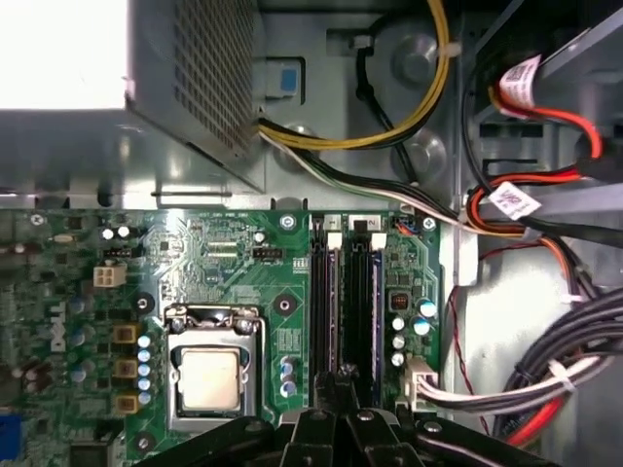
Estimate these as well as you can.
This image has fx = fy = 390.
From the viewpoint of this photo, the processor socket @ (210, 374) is 19.6 cm away.
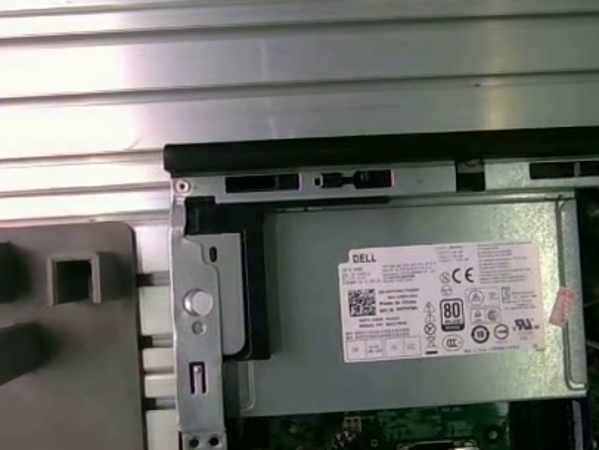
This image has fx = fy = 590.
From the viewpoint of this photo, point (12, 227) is 37.0 cm away.
